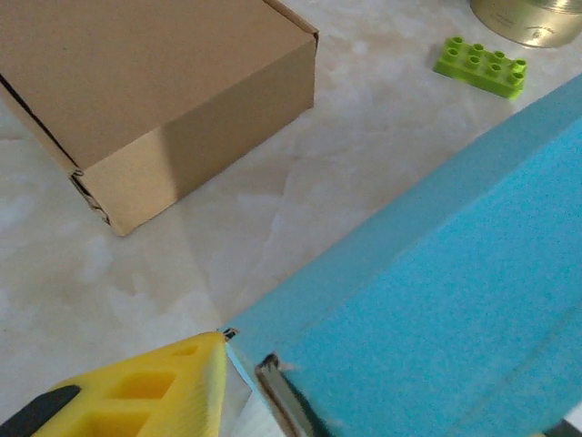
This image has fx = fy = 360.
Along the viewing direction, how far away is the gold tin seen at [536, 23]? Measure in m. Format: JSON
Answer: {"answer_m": 0.279}
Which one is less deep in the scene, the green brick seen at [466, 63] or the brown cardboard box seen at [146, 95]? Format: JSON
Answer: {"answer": "brown cardboard box"}
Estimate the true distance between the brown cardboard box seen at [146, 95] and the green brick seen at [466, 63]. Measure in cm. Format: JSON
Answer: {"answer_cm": 22.6}
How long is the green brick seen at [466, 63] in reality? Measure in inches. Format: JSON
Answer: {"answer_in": 2.4}
